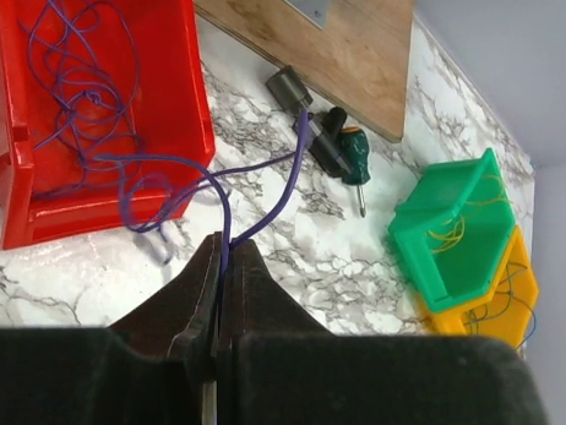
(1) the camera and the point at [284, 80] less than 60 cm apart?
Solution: yes
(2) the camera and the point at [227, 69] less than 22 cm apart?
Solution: no
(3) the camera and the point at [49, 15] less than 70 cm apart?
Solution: yes
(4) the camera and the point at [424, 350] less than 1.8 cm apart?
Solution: no
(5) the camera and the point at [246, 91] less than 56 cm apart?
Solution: yes
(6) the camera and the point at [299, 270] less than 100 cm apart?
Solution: yes
